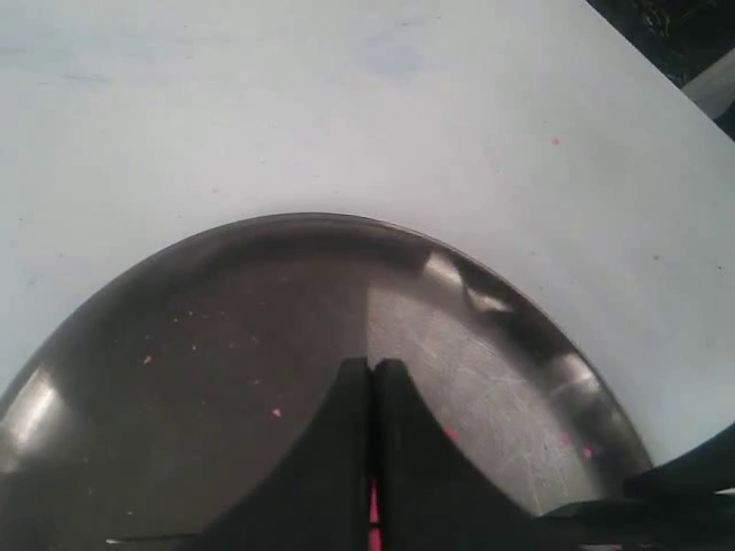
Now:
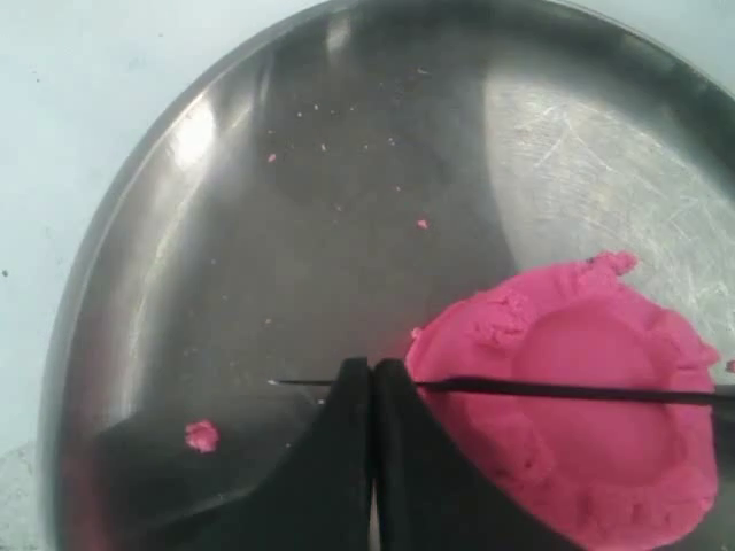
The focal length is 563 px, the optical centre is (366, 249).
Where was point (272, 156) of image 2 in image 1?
[148, 358]
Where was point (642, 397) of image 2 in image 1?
out of view
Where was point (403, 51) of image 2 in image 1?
[270, 264]
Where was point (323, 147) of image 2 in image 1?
[193, 347]
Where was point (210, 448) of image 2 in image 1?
out of view
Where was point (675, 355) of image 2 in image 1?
hidden
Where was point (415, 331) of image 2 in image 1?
hidden
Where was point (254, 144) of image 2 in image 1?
[132, 348]
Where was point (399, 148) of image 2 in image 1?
[261, 345]
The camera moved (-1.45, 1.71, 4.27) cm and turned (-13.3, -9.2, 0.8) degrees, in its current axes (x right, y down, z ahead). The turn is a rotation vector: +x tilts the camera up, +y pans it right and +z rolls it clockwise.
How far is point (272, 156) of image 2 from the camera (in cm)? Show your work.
Match in image 1: (148, 358)
Lens distortion: small
Without the rotation = (148, 358) rotated by (13.3, 9.2, -0.8) degrees = (250, 226)
Disparity in y = 226 − 156 = 70 px
Pixels from centre = 226 − 249 = -23 px
Depth = (focal length × move down − pixels from centre × move ahead) / disparity = (563 × 1.71 − (-23) × 4.27) / 70 = (962.73 − (-98.21)) / 70 = 1060.94 / 70 = 15.2 cm
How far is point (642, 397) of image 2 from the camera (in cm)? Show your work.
Match in image 1: out of view, so can't triangulate
Depth by eye ≈ 12.9 cm
